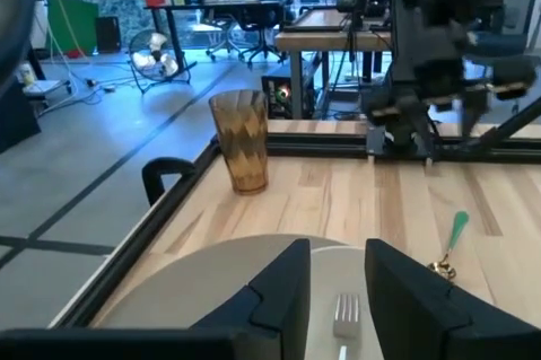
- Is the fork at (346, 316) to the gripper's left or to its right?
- Right for the fork at (346, 316).
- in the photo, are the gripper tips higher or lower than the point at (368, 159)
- In the photo, the gripper tips appear lower than the point at (368, 159).
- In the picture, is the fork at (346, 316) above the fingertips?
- No.
